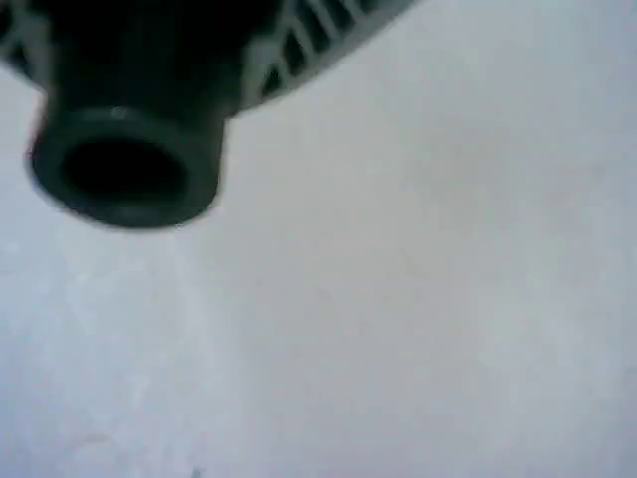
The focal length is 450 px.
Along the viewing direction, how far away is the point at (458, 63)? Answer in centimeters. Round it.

Approximately 20 cm.

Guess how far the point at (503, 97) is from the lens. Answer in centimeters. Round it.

Approximately 19 cm.

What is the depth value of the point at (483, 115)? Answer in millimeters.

Approximately 195 mm.

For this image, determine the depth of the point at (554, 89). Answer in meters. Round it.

Approximately 0.19 m.

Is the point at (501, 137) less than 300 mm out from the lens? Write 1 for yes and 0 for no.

1

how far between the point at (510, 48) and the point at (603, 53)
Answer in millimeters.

Approximately 35 mm.

